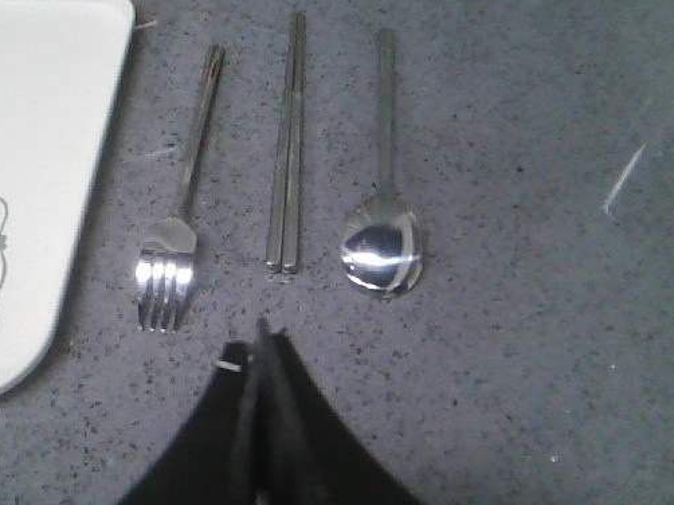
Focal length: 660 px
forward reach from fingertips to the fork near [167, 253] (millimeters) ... 174
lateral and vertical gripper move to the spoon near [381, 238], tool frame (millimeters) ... right: 57 and down: 47
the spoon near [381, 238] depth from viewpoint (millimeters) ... 303
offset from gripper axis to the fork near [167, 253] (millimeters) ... left: 41 and down: 52
